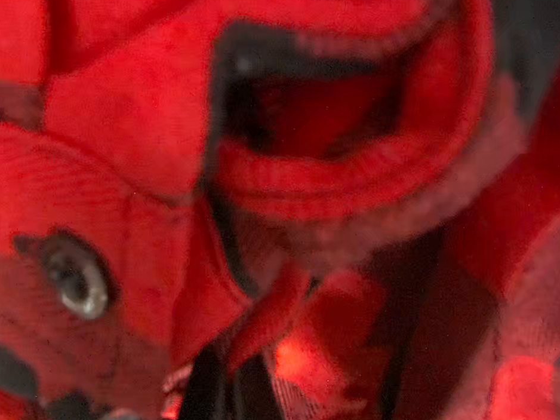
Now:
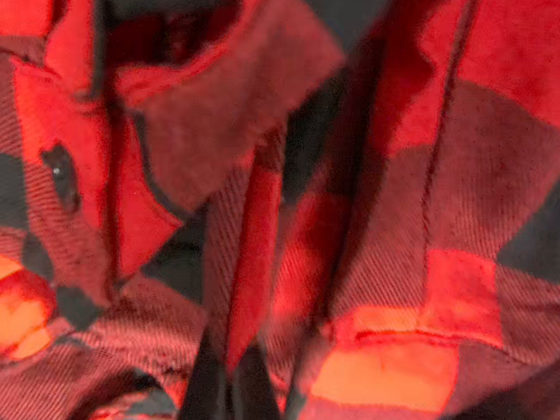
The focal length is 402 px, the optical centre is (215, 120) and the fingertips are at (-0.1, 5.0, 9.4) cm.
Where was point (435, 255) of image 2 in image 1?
[501, 374]
